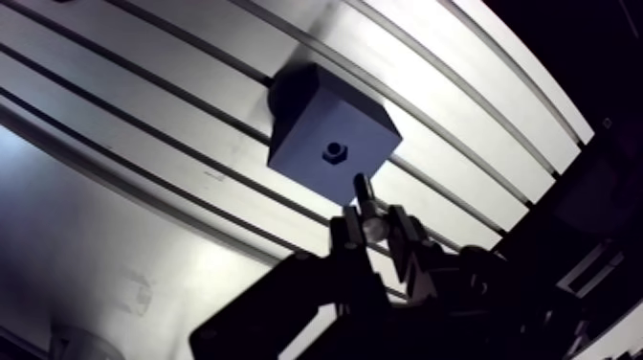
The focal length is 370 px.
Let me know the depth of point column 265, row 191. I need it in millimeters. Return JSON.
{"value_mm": 377}
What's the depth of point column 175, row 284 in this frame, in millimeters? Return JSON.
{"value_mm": 428}
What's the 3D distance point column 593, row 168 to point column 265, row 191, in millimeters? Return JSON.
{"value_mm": 1050}
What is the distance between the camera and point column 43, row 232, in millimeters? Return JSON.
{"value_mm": 384}
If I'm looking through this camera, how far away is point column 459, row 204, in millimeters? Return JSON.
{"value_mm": 394}
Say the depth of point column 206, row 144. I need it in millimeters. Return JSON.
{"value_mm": 342}
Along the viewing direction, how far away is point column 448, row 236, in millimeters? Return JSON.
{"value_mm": 410}
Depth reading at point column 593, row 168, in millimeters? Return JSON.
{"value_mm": 876}
